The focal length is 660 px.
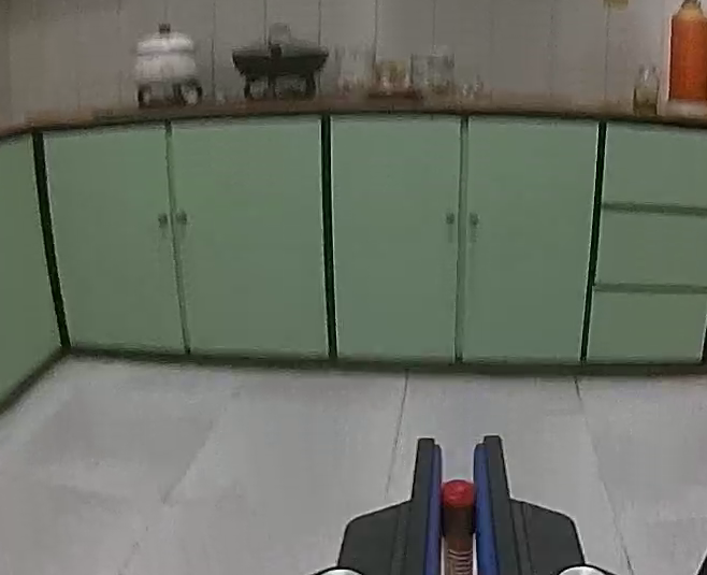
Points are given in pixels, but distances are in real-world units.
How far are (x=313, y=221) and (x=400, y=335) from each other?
0.412m

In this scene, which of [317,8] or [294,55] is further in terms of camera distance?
[317,8]

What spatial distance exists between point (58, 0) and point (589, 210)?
2.125m

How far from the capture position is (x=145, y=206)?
1896mm

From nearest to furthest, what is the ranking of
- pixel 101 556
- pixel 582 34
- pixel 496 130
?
pixel 101 556
pixel 496 130
pixel 582 34

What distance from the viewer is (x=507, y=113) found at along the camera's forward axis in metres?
1.637

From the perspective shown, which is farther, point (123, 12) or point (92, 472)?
point (123, 12)

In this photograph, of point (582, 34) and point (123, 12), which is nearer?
point (582, 34)

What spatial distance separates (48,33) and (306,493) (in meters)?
2.043

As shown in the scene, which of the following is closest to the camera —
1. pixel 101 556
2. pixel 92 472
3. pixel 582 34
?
pixel 101 556

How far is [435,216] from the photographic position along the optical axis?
1.764m

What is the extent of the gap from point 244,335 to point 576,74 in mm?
1387

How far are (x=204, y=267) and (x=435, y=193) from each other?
713 millimetres

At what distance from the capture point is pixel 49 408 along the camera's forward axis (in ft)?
5.845

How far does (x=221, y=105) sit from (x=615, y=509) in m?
1.474

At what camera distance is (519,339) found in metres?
1.841

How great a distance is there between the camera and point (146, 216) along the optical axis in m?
1.906

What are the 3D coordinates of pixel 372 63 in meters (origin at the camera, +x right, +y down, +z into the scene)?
(0.041, -0.624, 1.775)

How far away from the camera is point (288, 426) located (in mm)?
1699

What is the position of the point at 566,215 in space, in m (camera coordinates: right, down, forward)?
(0.570, -0.195, 1.700)

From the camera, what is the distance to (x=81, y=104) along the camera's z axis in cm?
236.9

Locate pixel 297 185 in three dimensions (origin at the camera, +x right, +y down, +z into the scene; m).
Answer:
(-0.158, -0.279, 1.800)

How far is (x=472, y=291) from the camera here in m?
1.820
